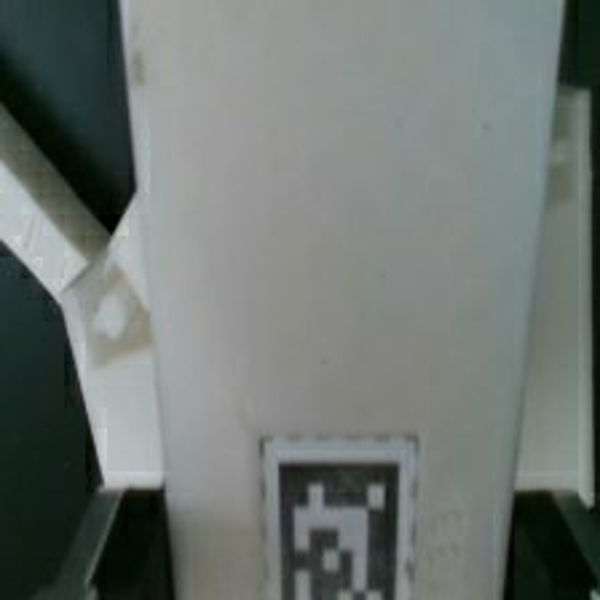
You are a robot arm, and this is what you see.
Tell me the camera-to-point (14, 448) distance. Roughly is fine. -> 11 in
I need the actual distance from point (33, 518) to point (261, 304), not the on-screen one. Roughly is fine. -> 11 in
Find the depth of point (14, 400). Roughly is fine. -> 11 in
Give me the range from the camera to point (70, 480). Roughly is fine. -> 11 in
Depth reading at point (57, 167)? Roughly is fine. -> 9 in
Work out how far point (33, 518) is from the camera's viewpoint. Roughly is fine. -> 11 in
